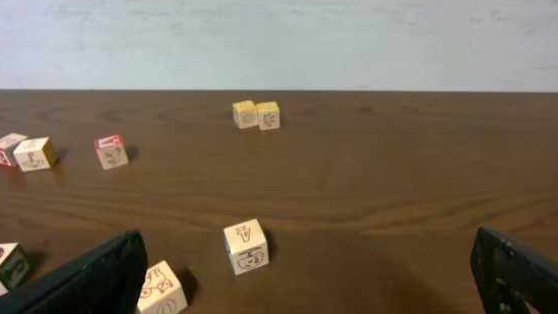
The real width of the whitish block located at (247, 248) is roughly 32 millimetres.
